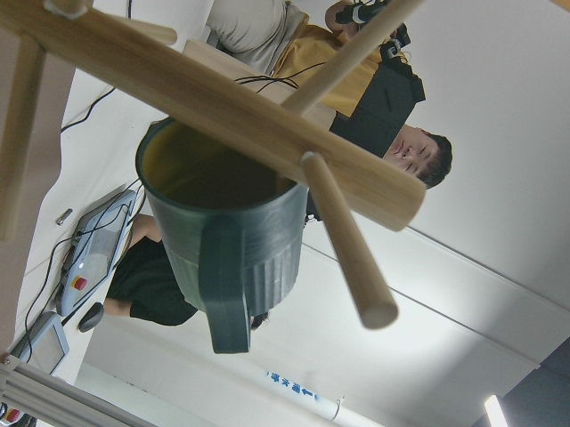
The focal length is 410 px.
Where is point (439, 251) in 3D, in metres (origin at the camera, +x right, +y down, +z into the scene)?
(0.954, 0.219, 2.566)

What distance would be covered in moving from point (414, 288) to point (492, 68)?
1370 millimetres

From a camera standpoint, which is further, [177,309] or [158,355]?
[158,355]

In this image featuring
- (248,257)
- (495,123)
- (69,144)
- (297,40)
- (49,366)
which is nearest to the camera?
(248,257)

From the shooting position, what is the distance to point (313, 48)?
4.882ft

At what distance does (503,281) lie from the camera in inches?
101.91

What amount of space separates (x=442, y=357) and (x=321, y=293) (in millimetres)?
953

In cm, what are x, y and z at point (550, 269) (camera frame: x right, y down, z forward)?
(162.5, 33.1, 252.9)

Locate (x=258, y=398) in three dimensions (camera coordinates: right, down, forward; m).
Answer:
(-0.169, 1.155, 2.623)

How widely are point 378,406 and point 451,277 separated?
1.146 metres

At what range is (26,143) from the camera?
0.158m

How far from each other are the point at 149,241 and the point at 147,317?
361mm

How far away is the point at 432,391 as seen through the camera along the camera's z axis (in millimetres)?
2943

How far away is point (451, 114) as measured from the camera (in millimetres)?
2282

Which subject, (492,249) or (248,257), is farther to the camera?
(492,249)

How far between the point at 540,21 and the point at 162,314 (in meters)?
2.323

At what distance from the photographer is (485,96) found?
222.8cm

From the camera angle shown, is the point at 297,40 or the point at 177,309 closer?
the point at 297,40

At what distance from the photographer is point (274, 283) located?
221 mm

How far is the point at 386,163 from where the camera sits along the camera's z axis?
6.47 inches

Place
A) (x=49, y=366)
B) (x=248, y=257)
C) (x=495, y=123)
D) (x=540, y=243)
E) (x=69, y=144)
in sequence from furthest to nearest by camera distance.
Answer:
1. (x=540, y=243)
2. (x=495, y=123)
3. (x=49, y=366)
4. (x=69, y=144)
5. (x=248, y=257)

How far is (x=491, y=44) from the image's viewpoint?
2.138 metres

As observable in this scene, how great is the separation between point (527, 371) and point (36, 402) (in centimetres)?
308.0
